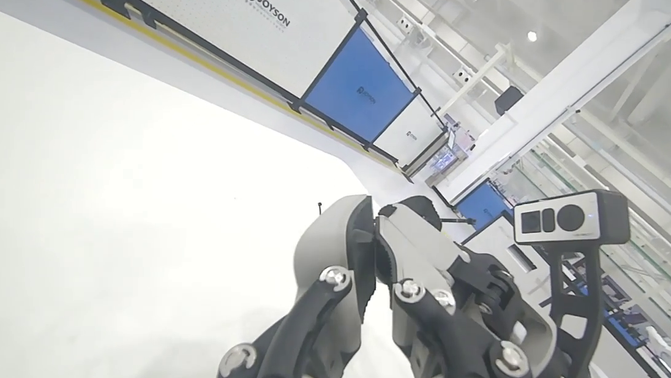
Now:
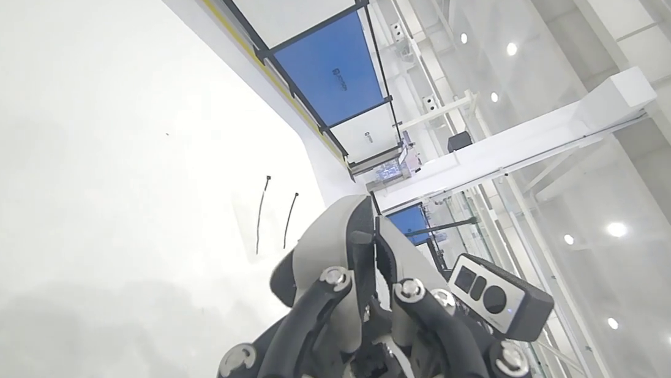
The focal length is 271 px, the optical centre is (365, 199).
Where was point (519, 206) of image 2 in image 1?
[609, 140]
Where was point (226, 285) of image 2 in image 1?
hidden
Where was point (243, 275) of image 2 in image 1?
hidden
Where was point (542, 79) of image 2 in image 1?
out of view
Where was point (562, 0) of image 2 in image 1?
out of view
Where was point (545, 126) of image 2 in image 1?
[608, 39]
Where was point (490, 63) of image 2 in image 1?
[514, 4]
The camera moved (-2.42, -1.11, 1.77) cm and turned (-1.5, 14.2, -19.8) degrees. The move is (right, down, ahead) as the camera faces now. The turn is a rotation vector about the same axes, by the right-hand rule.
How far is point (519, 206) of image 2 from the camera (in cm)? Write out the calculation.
Match in image 1: (609, 140)
Lens distortion: small
With the camera's turn undone = (609, 140) rotated by (1.5, -14.2, 19.8) degrees = (514, 205)
Disparity in x = 514 − 519 = -5 px, too small to triangulate
Depth by eye ≈ 435.5 cm
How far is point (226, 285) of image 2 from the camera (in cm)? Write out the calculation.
Match in image 1: hidden, so can't triangulate
Depth by eye ≈ 28.3 cm
